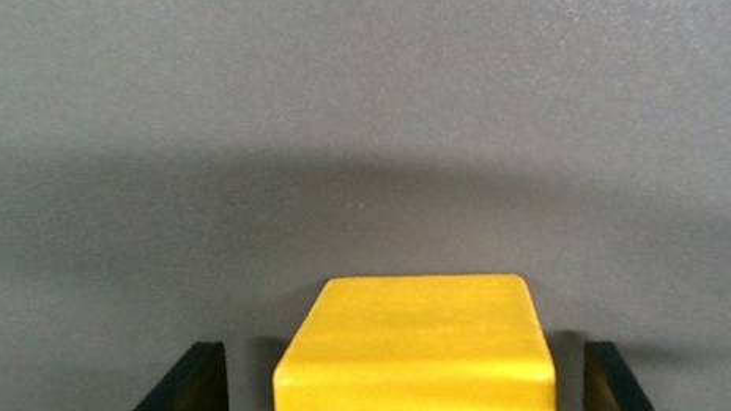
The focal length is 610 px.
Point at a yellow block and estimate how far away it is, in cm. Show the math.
Position in the image: (416, 381)
Opposite edges: (276, 399), (553, 399)
Span in pixels = 553 - 276 = 277 px
True span ≈ 4.9 cm
Depth = focal length · true span / span in pixels = 610 · 4.9 / 277 = 10.8 cm
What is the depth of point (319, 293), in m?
0.16
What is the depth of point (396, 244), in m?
0.15
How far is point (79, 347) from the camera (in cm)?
15.7
